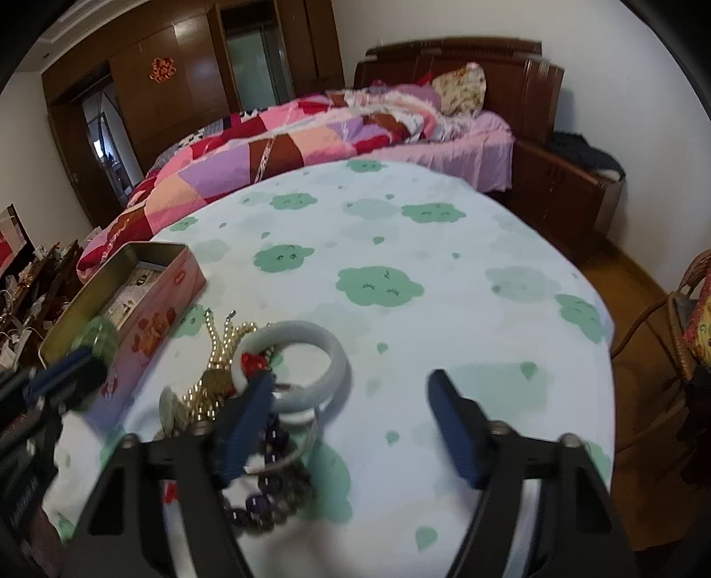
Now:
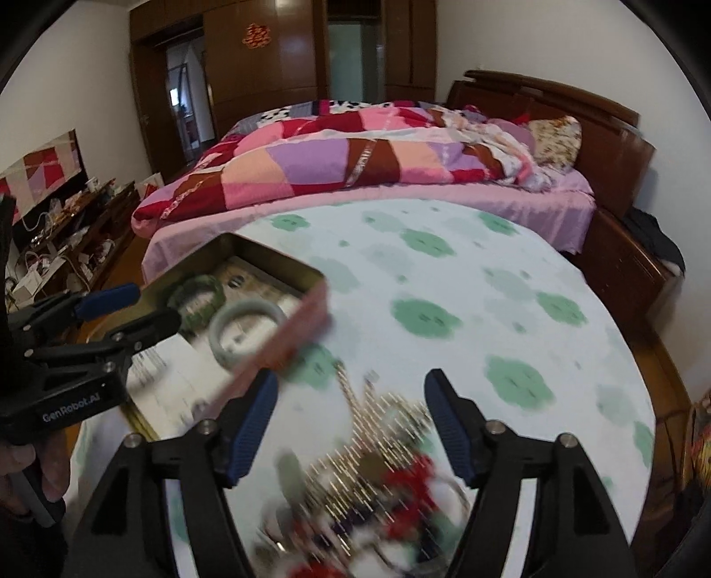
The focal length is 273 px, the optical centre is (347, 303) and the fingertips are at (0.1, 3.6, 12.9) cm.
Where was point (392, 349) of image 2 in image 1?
[249, 289]
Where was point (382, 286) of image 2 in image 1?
[249, 245]
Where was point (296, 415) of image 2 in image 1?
[175, 360]
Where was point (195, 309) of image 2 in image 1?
[114, 309]
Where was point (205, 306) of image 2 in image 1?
[120, 305]
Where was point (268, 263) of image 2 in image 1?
[158, 256]
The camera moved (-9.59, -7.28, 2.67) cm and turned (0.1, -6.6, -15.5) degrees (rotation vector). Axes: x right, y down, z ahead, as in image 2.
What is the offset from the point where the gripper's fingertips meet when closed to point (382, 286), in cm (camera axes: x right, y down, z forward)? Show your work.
In image 1: (249, 245)
Lens distortion: too large to triangulate
Estimated depth ≈ 28.2 cm
Right of the camera = (x − centre x) × depth / focal length = (382 − 347) × 28.2 / 273 = 3.6 cm
Down from the camera = (y − centre y) × depth / focal length = (286 − 303) × 28.2 / 273 = -1.8 cm
Offset = (right, down, depth) − fingertips = (3.6, -1.8, 28.2) − (0.1, 3.6, 12.9) = (3.5, -5.4, 15.3) cm
Between the fingers? no
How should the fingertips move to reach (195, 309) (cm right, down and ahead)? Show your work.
In image 1: (114, 309)
Lens distortion: too large to triangulate
Estimated depth ≈ 25.7 cm
Right of the camera ≈ -16.0 cm
Down from the camera ≈ 0.6 cm
Offset = (right, down, depth) − fingertips = (-16.0, 0.6, 25.7) − (0.1, 3.6, 12.9) = (-16.1, -3.0, 12.8) cm
Between the fingers? no
